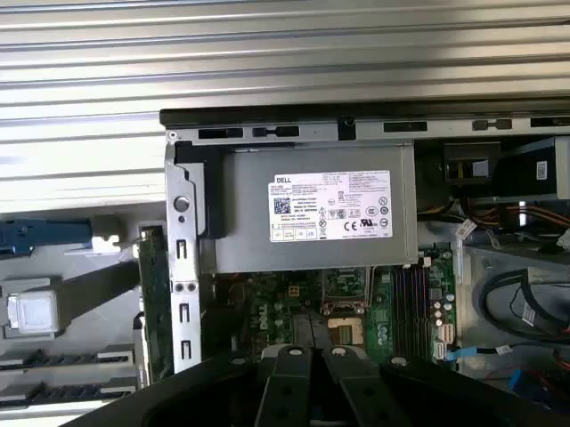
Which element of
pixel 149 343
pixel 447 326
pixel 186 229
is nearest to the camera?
pixel 186 229

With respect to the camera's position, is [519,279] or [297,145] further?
[519,279]

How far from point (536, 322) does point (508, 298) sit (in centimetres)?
3.5

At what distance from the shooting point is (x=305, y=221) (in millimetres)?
223

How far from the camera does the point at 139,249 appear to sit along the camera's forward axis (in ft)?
0.967

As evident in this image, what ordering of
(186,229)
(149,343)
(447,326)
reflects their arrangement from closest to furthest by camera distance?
1. (186,229)
2. (149,343)
3. (447,326)

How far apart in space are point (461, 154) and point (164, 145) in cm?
28.9

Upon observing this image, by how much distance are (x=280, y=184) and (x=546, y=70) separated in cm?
35.5

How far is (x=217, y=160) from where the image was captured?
0.214m

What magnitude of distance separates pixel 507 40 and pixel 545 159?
0.221 m

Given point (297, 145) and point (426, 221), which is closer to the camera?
point (297, 145)

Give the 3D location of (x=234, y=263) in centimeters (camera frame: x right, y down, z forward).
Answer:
(-3.2, 2.9, 22.3)

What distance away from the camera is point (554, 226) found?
36.1cm

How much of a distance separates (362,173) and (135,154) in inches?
10.35

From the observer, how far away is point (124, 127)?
1.234 feet

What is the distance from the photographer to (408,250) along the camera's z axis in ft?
0.736

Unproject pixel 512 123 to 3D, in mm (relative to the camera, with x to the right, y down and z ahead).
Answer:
(140, -58, 215)

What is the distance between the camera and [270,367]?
10.5cm

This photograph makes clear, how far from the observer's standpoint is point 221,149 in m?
0.216

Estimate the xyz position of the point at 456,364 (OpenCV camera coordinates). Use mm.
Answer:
(183, 157, 373)

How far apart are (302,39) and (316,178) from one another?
0.226m

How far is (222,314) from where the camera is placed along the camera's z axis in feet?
0.869

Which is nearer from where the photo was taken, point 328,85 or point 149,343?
point 149,343
